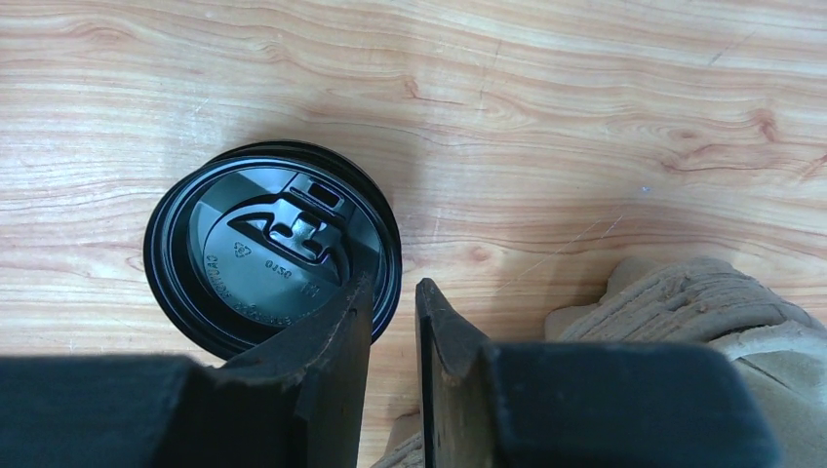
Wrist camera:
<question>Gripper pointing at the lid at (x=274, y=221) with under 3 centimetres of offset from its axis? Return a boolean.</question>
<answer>false</answer>
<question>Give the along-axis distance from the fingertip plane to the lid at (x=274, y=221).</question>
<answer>0.020 metres</answer>
